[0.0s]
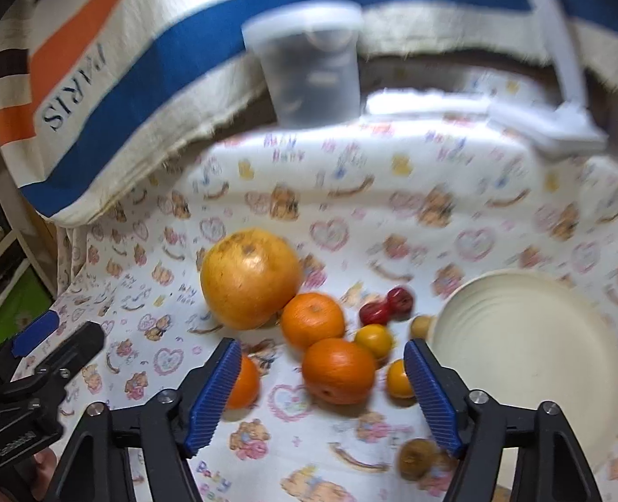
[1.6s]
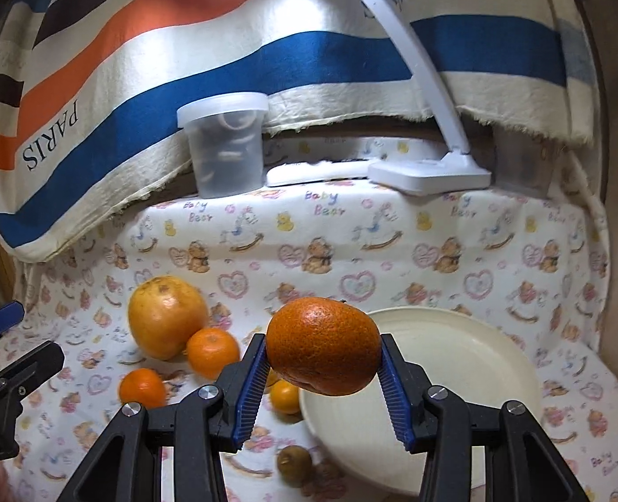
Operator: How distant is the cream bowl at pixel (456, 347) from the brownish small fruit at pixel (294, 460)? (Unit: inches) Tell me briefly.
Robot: Just about 7.1 inches.
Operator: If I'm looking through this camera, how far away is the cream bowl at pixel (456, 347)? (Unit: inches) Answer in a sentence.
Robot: I'd estimate 8.7 inches.
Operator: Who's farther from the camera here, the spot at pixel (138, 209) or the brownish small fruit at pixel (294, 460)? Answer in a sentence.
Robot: The spot at pixel (138, 209) is further away.
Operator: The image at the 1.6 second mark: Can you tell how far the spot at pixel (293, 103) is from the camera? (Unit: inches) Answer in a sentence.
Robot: It's roughly 10.3 inches from the lens.
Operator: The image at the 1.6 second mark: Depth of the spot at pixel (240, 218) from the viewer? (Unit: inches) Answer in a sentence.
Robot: The depth is 10.3 inches.
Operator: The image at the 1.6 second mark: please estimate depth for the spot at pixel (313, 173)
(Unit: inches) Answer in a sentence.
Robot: I'd estimate 11.5 inches.
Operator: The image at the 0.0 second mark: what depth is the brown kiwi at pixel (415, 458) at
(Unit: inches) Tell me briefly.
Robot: Roughly 4.4 inches.
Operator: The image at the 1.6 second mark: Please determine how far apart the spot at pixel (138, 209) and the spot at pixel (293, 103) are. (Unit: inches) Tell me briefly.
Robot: Just about 8.6 inches.
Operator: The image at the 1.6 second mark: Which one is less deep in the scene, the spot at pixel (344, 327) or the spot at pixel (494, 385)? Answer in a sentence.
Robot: The nearer one is the spot at pixel (344, 327).
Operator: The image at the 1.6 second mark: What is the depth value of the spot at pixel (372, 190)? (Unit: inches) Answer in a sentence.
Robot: That's 9.8 inches.
